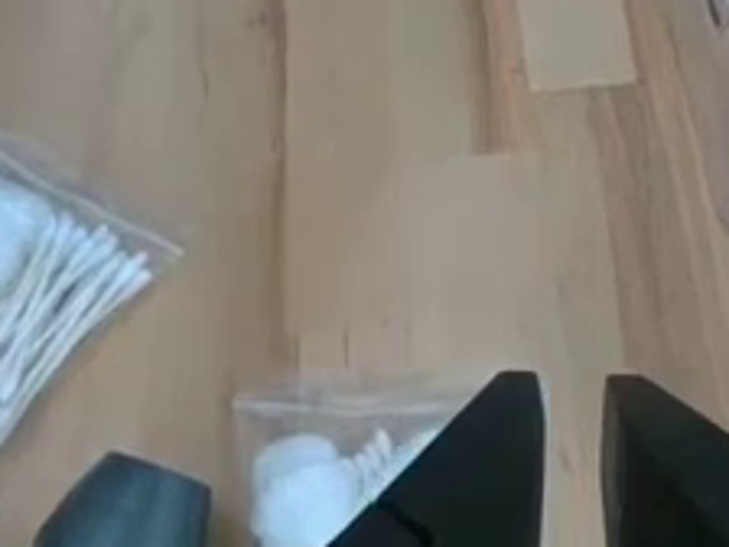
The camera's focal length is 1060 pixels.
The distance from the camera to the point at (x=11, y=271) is 36.4 cm.
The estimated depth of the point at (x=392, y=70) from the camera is 40.7 cm.
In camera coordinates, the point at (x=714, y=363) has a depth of 33.4 cm.
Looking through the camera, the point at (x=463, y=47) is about 40.8 cm away.
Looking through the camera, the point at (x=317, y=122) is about 40.0 cm away.
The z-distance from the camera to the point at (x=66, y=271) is 36.6 cm.
